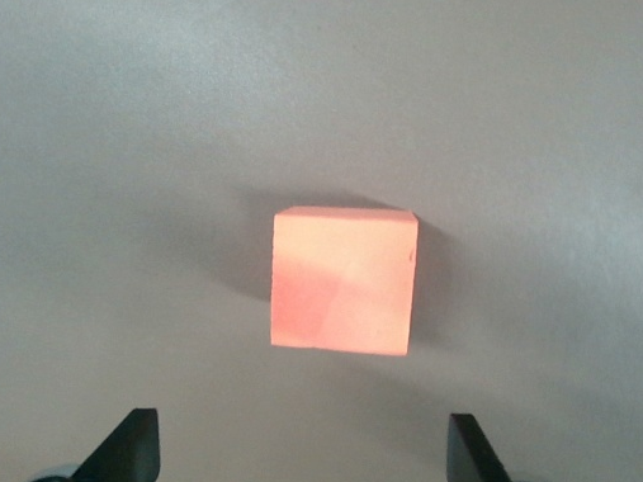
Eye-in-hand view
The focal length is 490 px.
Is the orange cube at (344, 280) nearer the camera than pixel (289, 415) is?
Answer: yes
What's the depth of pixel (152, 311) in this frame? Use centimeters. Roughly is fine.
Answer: 29 centimetres from the camera.
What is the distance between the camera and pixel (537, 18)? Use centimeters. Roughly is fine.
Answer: Looks like 24 centimetres.
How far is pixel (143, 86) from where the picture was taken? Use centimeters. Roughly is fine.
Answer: It's roughly 27 centimetres from the lens.
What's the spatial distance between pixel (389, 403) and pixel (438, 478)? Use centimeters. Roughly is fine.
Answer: I'd say 6 centimetres.
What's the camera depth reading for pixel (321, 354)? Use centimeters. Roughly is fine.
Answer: Depth: 28 centimetres.
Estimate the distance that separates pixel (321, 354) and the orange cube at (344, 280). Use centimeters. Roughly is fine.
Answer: Around 8 centimetres, point to point.
